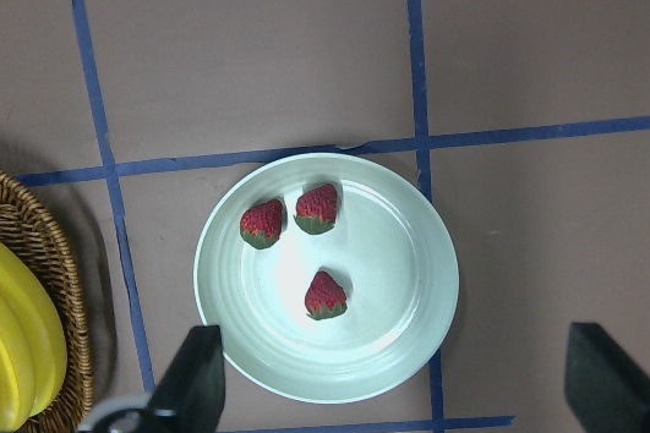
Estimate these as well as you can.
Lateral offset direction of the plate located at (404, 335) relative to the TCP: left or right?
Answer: Right.
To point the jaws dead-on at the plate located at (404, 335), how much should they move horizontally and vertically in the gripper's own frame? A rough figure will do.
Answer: Right 1 in, down 5 in.
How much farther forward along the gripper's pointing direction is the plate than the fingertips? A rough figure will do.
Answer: 11 in.
